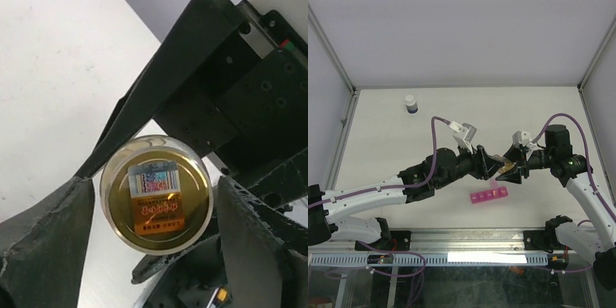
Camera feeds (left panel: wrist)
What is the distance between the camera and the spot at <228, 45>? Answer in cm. Depth: 17.3 cm.
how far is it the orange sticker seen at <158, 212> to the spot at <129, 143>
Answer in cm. They're about 2.9 cm apart.
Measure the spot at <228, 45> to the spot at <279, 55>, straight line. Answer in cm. Somewhere around 2.8 cm.
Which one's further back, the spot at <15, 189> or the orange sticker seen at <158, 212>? That would be the spot at <15, 189>.
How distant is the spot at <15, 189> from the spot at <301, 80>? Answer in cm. My estimate is 32.7 cm.
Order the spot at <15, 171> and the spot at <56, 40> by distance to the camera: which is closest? Going with the spot at <15, 171>.
